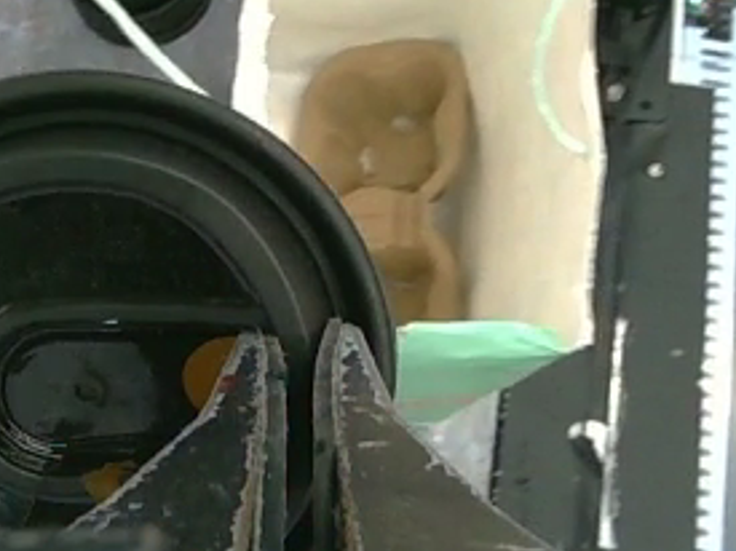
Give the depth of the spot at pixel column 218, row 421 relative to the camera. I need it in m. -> Its depth is about 0.105 metres.
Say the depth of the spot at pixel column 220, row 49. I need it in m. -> 0.644 metres from the camera.
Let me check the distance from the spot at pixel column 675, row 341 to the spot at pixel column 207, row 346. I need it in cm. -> Somewhere around 51.2 centimetres.
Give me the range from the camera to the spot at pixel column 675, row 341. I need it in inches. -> 24.5 inches from the camera.
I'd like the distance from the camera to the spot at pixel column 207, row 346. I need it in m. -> Looks like 0.152 metres.
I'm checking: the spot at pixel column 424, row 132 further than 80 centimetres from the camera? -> No.
